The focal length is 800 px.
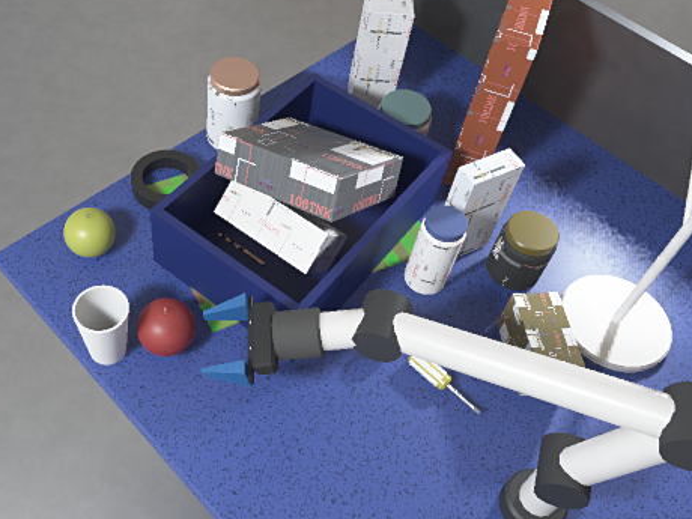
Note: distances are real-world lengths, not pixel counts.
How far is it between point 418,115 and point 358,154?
0.650 feet

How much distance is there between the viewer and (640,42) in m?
1.285

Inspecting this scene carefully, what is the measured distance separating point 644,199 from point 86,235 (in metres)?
0.902

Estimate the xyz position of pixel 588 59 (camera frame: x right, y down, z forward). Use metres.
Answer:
(0.396, -0.329, 1.362)

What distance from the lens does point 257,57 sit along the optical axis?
9.289ft

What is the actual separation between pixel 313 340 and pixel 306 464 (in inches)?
7.74

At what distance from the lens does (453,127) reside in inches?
56.01

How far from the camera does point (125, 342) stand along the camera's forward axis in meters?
1.044

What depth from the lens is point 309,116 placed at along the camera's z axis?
1.331 metres

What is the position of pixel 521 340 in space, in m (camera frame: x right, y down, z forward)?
(0.232, 0.108, 1.112)

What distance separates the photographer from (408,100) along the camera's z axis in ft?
4.271

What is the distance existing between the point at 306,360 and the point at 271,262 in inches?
6.62

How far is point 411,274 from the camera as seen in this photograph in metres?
1.181

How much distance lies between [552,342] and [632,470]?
0.263 m

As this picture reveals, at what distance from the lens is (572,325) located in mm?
1193

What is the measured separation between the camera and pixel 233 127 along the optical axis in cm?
125.7

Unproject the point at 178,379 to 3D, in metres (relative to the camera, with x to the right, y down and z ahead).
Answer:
(-0.225, 0.162, 1.061)
